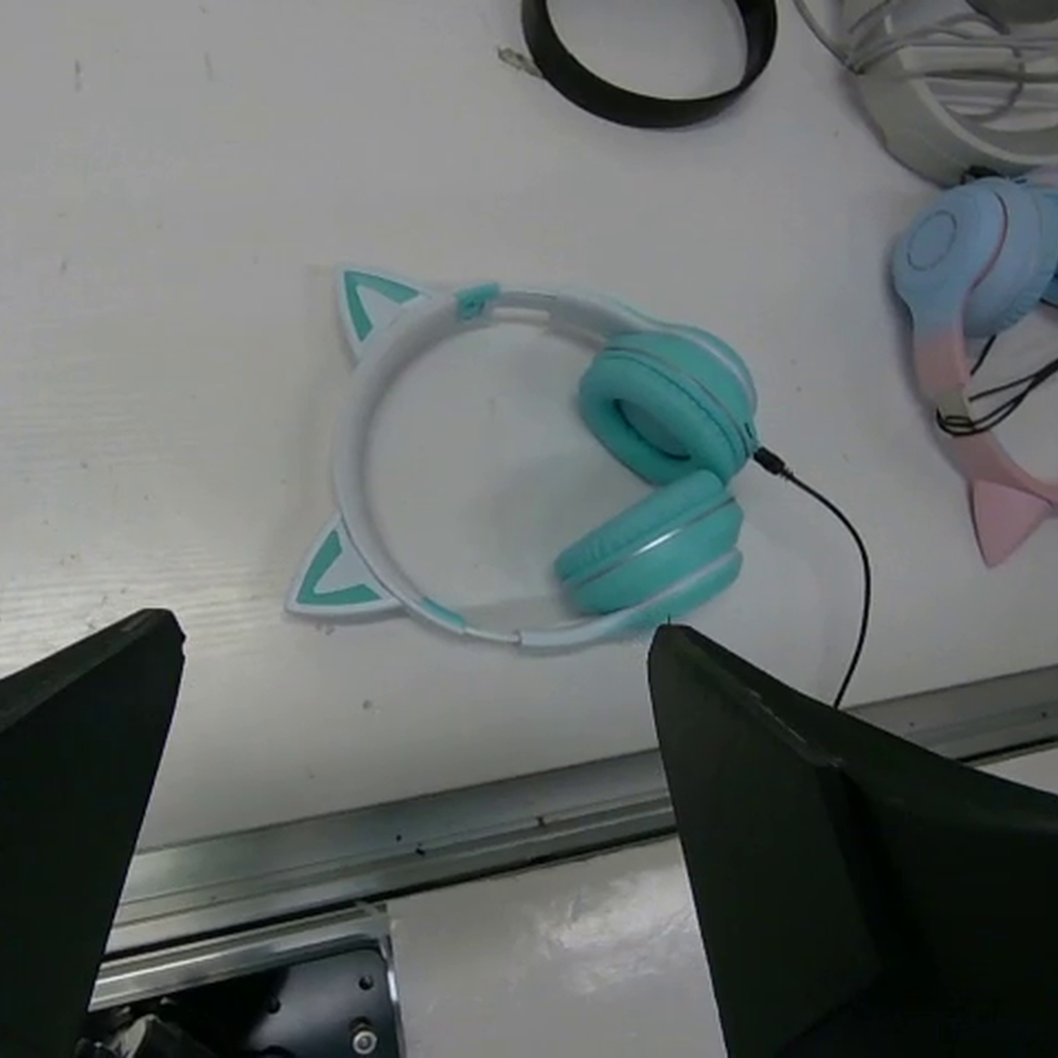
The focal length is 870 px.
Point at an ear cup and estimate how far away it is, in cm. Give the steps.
Location: (677, 534)
Endpoints: (581, 607), (740, 508)
Size in the image = sqrt((740 - 581)^2 + (607 - 508)^2) = 187 px
Real size: about 8.3 cm
Depth = focal length * real size / size in the image = 870 * 8.3 / 187 = 38.6 cm
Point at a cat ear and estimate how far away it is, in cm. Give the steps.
Location: (336, 585)
Endpoints: (294, 612), (365, 563)
Size in the image = sqrt((365 - 294)^2 + (612 - 563)^2) = 86 px
Real size: about 3.8 cm
Depth = focal length * real size / size in the image = 870 * 3.8 / 86 = 38.4 cm
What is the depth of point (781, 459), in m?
0.480
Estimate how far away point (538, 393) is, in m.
0.454
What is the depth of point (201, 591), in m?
0.397
